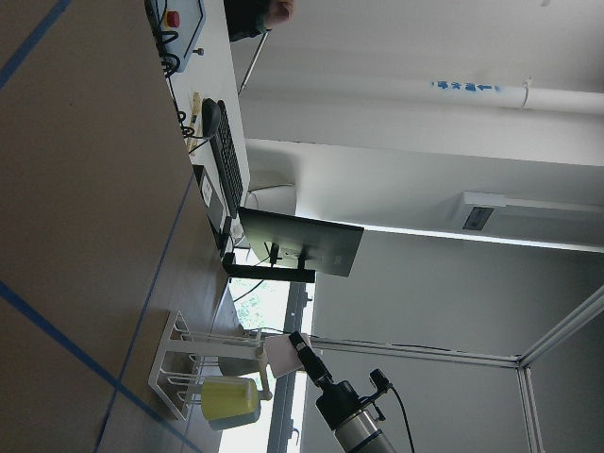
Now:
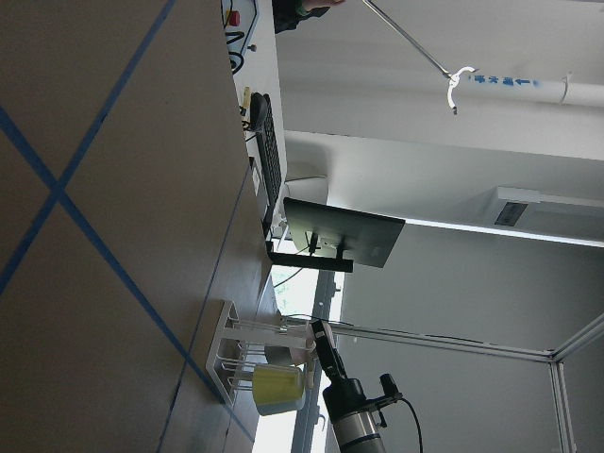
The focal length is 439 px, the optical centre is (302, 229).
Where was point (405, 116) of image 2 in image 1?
[370, 123]
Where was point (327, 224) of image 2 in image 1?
[286, 233]
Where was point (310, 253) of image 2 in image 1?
[272, 264]
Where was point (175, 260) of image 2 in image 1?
[93, 279]
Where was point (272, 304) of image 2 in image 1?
[231, 316]
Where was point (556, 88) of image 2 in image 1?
[517, 93]
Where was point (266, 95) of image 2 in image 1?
[220, 102]
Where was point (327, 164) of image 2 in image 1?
[294, 172]
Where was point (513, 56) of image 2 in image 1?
[475, 62]
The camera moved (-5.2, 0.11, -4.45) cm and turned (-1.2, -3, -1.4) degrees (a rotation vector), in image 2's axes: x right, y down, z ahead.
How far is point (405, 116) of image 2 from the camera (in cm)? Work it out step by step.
Same point in image 1: (370, 123)
Lens distortion: small
Corrected for the turn = (370, 123) rotated by (1.2, 3, 1.4) degrees = (397, 114)
Shift in x = 397 - 405 = -8 px, too small to triangulate
Depth by eye ~ 249.3 cm
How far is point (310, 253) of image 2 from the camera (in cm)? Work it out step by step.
Same point in image 1: (272, 264)
Lens distortion: small
Corrected for the turn = (272, 264) rotated by (1.2, 3, 1.4) degrees = (294, 254)
Shift in x = 294 - 310 = -16 px
Pixels from centre = 294 - 302 = -8 px
Depth = (focal length * move right - pixels from centre * move ahead) / shift = (439 * (-5.2) - (-8) * (-4.45)) / (-16) = (-2282.8 - 35.6) / (-16) = -2318.4 / (-16) = 144.9 cm
